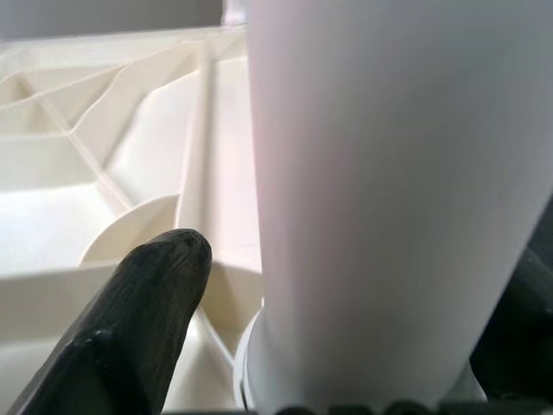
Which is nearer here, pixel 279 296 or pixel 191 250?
pixel 279 296

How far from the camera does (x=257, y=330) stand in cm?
6.9

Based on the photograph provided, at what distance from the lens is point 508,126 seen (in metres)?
0.044

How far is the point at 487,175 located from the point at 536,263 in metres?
0.030

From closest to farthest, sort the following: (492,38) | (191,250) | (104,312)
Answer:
(492,38) → (104,312) → (191,250)

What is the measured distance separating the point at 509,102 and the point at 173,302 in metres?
0.063

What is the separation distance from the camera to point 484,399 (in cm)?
6.4

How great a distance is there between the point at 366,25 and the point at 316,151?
16 mm

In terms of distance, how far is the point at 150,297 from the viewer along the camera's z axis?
2.52 inches

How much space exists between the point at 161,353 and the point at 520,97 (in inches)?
2.66

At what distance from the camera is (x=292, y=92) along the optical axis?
0.146ft

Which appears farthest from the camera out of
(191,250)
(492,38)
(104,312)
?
(191,250)

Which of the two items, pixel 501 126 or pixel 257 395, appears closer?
pixel 501 126

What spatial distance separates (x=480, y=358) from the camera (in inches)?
2.50

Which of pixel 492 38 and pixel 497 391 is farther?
pixel 497 391

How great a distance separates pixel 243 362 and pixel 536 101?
0.220 feet

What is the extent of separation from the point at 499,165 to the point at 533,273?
2.8 centimetres

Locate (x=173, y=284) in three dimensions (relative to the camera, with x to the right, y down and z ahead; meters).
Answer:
(-0.021, 0.016, 0.070)

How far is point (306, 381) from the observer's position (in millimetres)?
62

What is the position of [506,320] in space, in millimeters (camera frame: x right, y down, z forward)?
(40, 20, 60)

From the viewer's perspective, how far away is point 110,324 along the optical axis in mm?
57

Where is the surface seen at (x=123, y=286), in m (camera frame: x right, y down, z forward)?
(-0.028, 0.015, 0.064)

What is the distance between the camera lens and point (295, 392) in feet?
0.208
